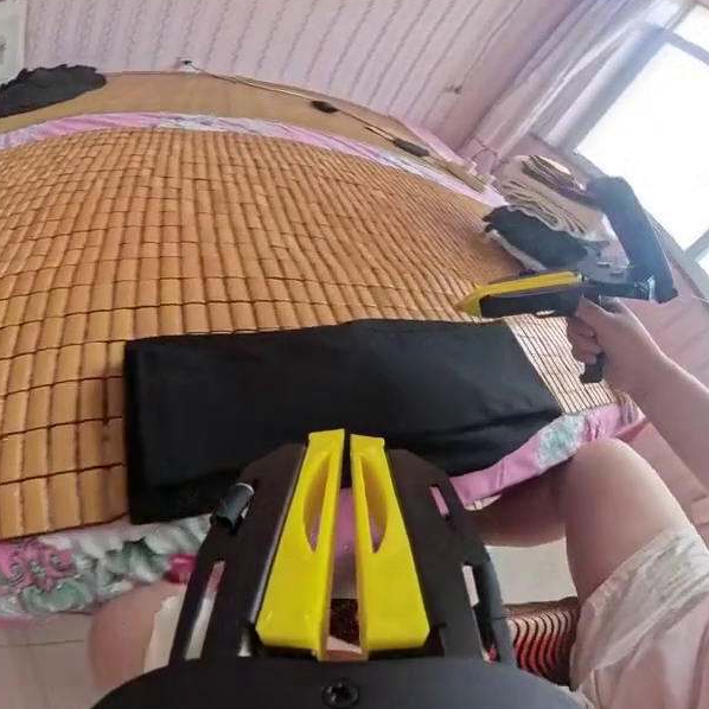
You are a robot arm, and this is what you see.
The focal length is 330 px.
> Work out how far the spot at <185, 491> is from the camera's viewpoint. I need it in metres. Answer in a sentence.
It's 0.227 meters away.
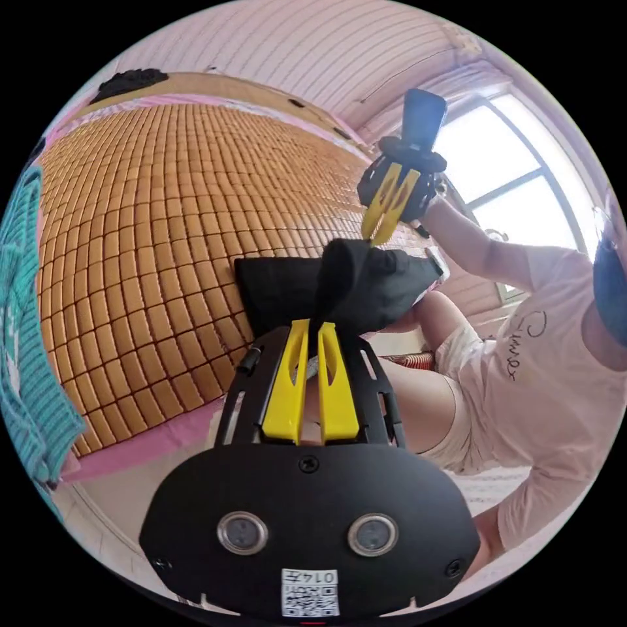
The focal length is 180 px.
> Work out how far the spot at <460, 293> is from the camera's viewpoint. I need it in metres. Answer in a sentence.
It's 1.814 meters away.
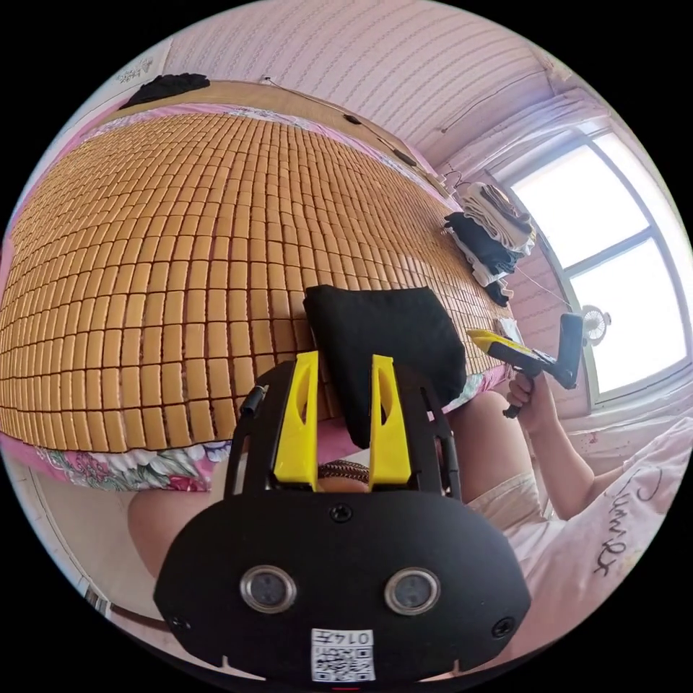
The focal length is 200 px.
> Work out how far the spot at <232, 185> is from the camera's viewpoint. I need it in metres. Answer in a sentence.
It's 0.266 meters away.
